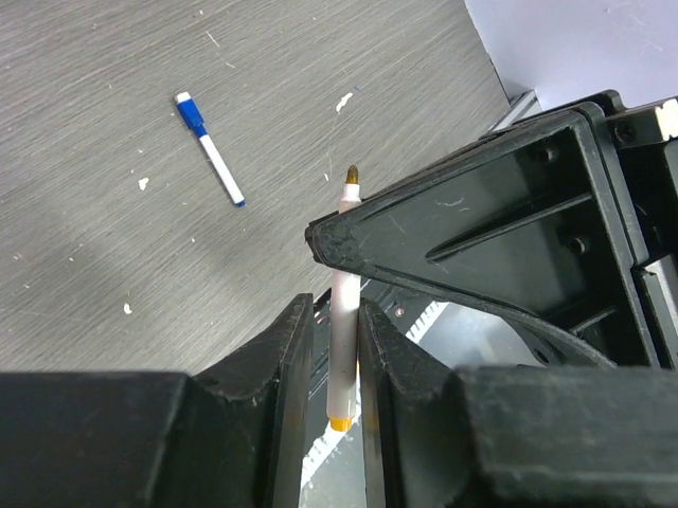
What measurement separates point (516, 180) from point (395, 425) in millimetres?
100

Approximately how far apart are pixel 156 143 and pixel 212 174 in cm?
5.4

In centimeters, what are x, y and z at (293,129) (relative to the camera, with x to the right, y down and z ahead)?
(-4.7, -13.1, 43.2)

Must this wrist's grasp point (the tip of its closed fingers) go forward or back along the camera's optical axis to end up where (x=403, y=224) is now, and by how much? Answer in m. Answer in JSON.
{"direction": "back", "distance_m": 0.025}

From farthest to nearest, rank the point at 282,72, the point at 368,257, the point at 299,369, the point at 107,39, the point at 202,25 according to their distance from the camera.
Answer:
the point at 282,72 → the point at 202,25 → the point at 107,39 → the point at 368,257 → the point at 299,369

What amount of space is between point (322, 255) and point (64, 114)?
308 mm

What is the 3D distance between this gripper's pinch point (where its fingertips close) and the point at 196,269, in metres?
0.259

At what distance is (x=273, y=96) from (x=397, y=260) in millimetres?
346

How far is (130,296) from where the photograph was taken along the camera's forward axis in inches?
13.60

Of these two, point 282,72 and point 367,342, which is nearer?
point 367,342

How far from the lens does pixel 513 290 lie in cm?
13.1

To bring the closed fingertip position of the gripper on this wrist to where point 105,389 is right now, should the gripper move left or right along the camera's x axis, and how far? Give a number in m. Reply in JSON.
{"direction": "left", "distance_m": 0.017}

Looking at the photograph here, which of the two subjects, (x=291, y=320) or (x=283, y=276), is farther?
(x=283, y=276)

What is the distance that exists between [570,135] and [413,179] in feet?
0.143

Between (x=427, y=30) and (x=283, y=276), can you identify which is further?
(x=427, y=30)

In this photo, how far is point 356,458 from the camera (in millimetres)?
467

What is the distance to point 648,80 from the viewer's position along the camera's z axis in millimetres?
554

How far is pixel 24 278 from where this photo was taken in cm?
30.6

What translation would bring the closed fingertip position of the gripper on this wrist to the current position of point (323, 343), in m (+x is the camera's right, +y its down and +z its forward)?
(-0.015, 0.077, 0.298)

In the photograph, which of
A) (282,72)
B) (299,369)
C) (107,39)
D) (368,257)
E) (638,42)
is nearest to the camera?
(299,369)

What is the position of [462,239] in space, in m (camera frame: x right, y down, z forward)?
(0.038, -0.005, 0.127)

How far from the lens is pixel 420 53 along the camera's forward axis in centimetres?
53.6

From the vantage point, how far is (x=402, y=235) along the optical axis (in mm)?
125

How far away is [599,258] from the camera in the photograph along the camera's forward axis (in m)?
0.123

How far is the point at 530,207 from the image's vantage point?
12.5cm

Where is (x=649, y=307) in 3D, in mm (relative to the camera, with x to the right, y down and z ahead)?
(91, 15, 120)

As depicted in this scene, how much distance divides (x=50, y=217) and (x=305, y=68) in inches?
11.10
